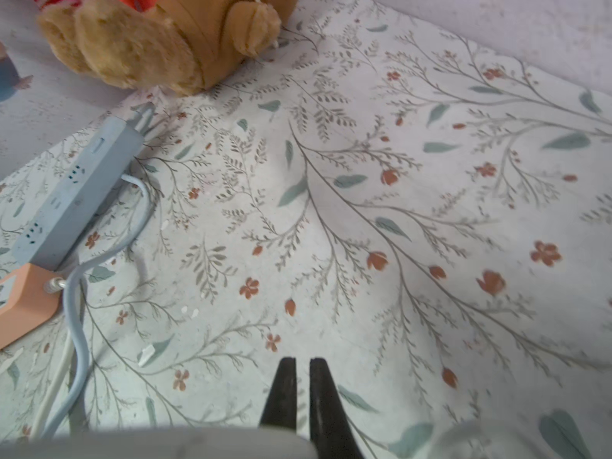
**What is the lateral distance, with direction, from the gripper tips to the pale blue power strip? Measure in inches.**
9.7 to the left

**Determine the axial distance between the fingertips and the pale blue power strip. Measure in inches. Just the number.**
7.8

